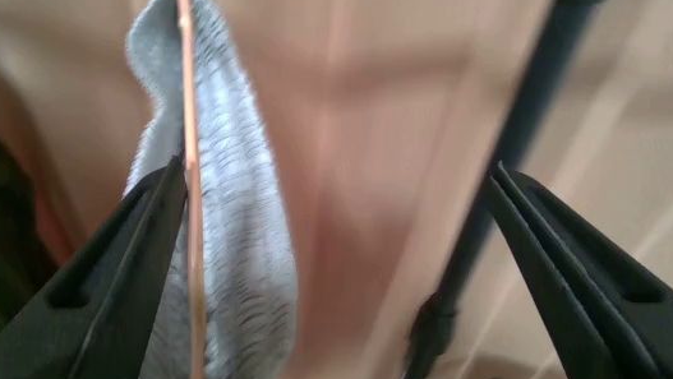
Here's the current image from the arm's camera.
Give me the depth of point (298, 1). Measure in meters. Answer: I'd say 0.378 m.
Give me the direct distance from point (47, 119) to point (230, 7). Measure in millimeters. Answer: About 229 mm, straight-line.
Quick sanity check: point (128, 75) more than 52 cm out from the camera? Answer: No.
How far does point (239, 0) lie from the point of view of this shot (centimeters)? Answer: 37.2 cm, roughly.
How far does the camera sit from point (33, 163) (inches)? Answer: It's about 18.0 in away.
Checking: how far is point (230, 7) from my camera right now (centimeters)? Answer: 37.6 cm or so.
